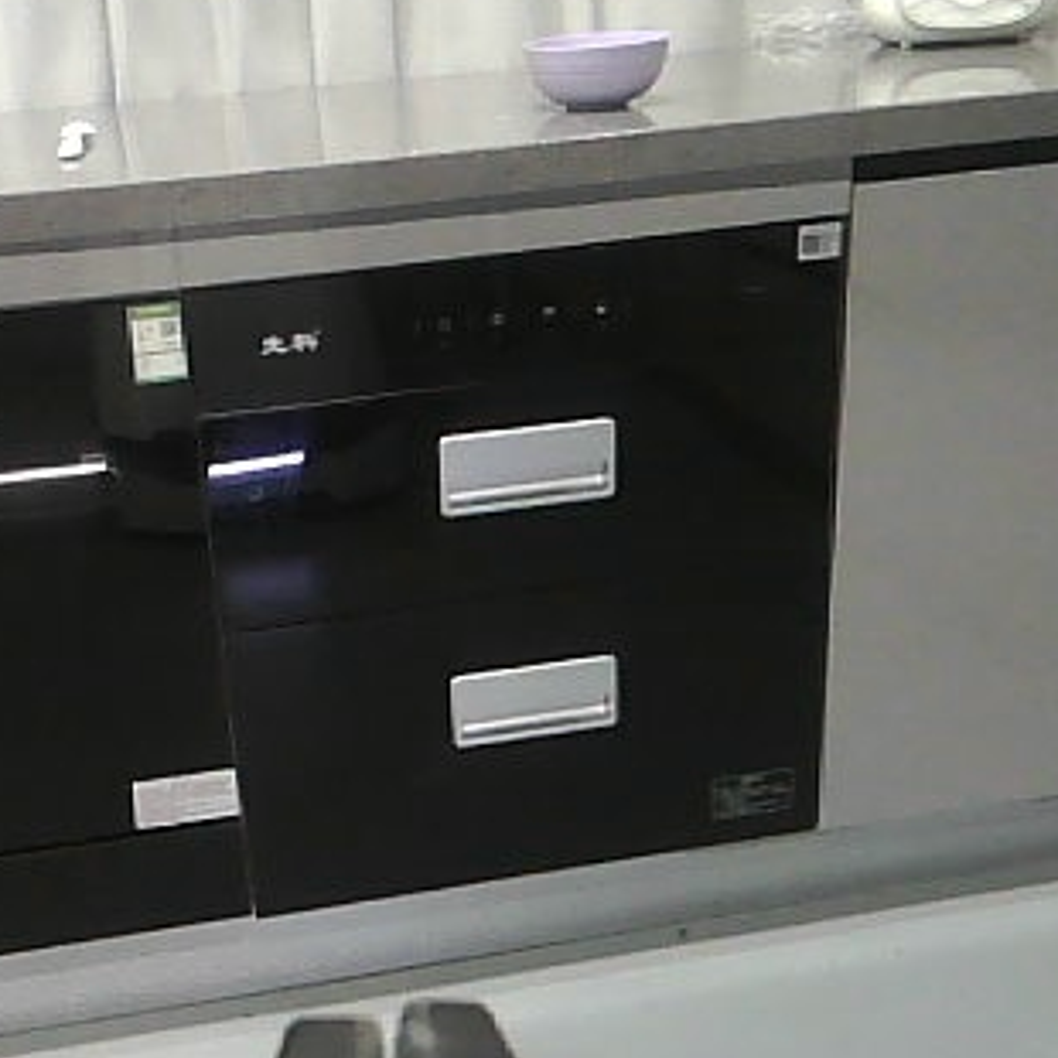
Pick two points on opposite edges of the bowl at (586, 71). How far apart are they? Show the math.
Actual span ≈ 10.8 cm
Endpoints: (534, 71), (656, 71)
Apparent span = 656 − 534 = 122 px
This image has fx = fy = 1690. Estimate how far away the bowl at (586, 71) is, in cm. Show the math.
Distance = focal length × actual span / apparent span = 1690 × 10.8 / 122 = 149.6 cm
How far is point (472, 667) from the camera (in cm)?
158.1
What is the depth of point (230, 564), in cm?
149.4
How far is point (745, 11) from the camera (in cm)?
198.8
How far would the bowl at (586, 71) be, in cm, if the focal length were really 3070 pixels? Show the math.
Distance = focal length × actual span / apparent span = 3070 × 10.8 / 122 = 271.8 cm
